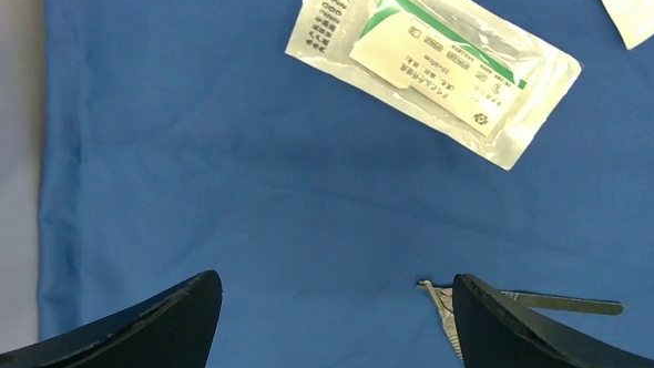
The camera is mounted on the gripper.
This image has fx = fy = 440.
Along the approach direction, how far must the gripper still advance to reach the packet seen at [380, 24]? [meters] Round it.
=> The packet seen at [380, 24] is 0.12 meters ahead.
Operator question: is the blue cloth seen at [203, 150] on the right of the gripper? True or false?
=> False
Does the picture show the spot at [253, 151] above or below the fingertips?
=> The spot at [253, 151] appears above the fingertips in the picture.
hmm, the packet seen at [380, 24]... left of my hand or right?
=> My answer: right.
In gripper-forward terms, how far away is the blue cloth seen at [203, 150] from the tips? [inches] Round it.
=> About 4 inches along the axis.
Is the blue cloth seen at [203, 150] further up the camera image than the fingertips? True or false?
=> True.
